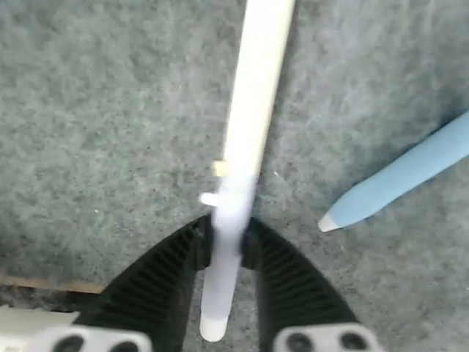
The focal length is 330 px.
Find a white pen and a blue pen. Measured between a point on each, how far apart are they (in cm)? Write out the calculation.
White pen: at (253, 110), depth ~ 9.5 cm
Blue pen: at (410, 176), depth ~ 10.7 cm
Offset in the image plane ~ 5.4 cm
Depth offset = 10.7 - 9.5 = 1.2 cm
Distance = sqrt(offset in the image plane**2 + depth offset**2) = sqrt(5.4**2 + 1.2**2) = 5.5 cm
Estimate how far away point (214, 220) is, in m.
0.12
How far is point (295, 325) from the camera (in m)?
0.08
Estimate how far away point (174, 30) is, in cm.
9.4
